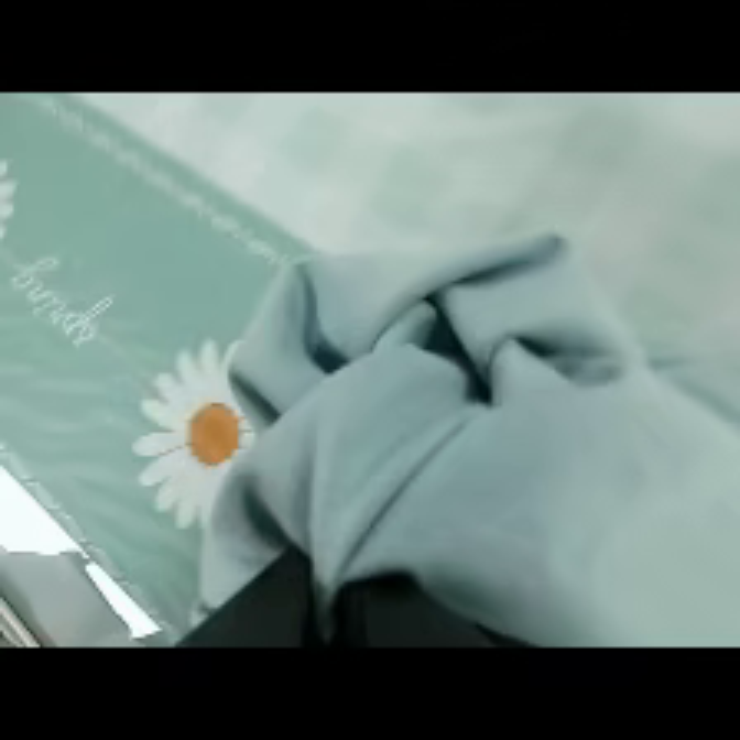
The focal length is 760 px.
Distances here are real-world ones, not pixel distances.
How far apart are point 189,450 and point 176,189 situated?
19.8cm

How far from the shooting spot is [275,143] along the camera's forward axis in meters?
0.529

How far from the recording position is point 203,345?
20.73 inches

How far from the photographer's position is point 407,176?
1.565 feet

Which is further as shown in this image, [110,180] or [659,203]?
[110,180]

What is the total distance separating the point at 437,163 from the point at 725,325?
19.3 centimetres

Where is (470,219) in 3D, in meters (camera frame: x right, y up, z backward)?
(0.089, 0.115, -0.453)

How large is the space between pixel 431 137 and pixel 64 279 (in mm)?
308

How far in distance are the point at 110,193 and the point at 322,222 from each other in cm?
19.5

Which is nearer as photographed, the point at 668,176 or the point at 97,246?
the point at 668,176

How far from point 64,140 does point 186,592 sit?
0.388 m

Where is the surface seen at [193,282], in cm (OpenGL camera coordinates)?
(-9.1, 9.2, -54.1)

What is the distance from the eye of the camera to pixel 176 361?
0.535 m

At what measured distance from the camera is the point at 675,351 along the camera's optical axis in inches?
15.27

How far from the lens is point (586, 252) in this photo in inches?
16.45

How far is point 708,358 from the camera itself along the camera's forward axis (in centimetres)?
38.0

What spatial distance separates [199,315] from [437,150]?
19.4 cm

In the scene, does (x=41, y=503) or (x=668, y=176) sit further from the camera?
(x=41, y=503)

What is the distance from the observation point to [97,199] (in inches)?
23.56

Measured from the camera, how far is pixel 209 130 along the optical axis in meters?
0.559

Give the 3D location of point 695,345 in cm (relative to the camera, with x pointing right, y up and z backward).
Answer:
(18.9, 3.3, -38.4)
